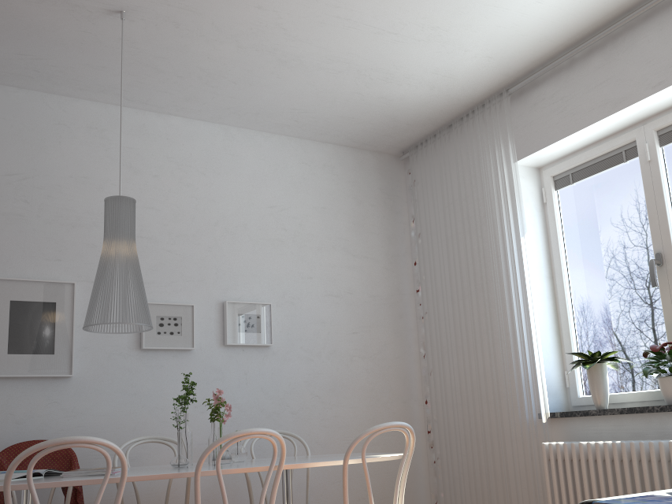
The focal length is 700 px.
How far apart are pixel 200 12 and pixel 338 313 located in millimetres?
2154

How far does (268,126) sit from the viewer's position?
4.70 meters

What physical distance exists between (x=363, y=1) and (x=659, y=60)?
1.49 m

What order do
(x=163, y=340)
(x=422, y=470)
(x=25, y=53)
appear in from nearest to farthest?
(x=25, y=53)
(x=163, y=340)
(x=422, y=470)

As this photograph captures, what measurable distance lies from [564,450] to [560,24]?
7.22ft

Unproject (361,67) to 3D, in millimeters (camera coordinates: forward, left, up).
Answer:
(4019, -143, 1050)

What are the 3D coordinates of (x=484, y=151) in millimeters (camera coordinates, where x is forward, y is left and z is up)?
(4429, -935, 630)

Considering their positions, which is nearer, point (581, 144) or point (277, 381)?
point (581, 144)

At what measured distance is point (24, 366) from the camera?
143 inches

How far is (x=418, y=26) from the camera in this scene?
12.0 feet

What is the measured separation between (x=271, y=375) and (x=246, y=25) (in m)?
2.08

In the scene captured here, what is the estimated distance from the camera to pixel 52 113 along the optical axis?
4.08m

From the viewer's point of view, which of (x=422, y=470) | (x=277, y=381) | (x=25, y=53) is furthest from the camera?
(x=422, y=470)

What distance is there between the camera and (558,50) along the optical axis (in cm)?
397

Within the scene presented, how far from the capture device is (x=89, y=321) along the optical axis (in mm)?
2896

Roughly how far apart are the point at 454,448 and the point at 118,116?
2968 millimetres

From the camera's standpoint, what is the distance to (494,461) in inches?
162

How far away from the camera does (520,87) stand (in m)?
4.25

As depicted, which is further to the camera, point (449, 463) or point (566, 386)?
point (449, 463)

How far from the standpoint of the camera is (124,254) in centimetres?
301

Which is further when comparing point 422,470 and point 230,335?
point 422,470

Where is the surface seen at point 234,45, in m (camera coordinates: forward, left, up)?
(3.72, 0.54, 1.09)

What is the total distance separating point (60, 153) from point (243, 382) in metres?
1.73
